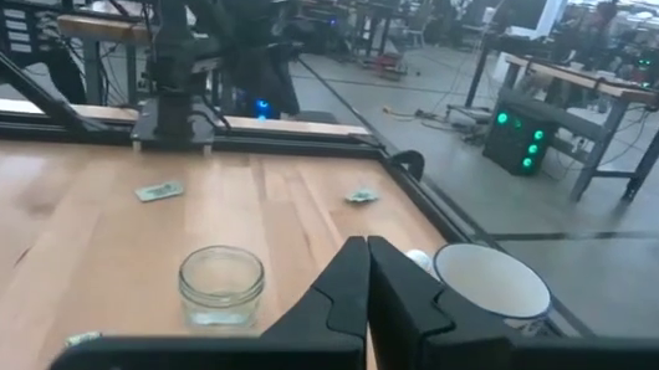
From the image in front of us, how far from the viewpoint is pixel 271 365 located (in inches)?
1.34

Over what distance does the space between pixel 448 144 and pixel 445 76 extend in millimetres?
1090

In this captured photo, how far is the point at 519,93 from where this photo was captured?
379.5cm

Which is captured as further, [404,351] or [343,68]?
[343,68]

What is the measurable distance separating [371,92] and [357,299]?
4.788 m

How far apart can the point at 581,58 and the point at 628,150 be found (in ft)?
3.344

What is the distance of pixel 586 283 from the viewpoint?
2.179 meters

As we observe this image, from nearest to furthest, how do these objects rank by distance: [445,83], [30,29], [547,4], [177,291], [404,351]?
[404,351] < [177,291] < [30,29] < [547,4] < [445,83]

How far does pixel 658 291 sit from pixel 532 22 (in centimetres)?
250.5

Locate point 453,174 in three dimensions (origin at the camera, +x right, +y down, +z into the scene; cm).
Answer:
(101.7, -8.5, 333.3)

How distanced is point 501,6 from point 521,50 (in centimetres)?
53.9

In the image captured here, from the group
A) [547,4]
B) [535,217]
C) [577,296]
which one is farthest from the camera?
[547,4]

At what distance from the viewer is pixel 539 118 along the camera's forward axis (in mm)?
3486

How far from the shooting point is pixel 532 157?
3.587 metres

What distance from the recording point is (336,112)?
12.626ft

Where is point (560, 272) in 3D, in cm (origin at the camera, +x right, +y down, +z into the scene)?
(129.4, 49.2, 224.3)

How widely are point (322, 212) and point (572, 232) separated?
107.83 inches

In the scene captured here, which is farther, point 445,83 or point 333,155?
point 445,83

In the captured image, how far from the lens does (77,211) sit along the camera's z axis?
1.537 feet

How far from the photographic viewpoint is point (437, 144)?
396.3cm

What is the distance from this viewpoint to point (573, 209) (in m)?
3.088

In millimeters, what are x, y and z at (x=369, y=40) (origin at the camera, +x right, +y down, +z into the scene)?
(481, -1719, 4860)

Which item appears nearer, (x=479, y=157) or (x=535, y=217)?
(x=535, y=217)
